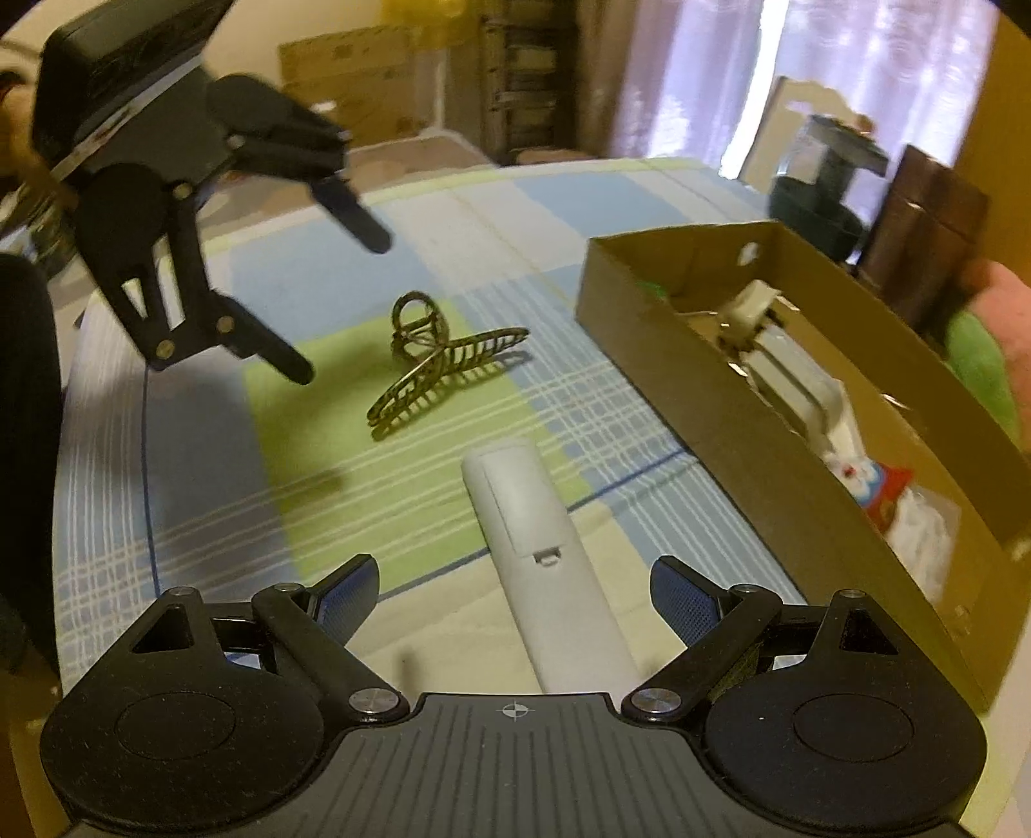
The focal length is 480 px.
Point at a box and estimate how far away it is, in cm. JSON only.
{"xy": [928, 426], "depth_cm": 27.1}
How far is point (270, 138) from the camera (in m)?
0.176
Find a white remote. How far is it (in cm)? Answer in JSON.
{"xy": [578, 650], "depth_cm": 17.4}
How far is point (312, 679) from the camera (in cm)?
6.1
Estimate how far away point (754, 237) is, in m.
0.337
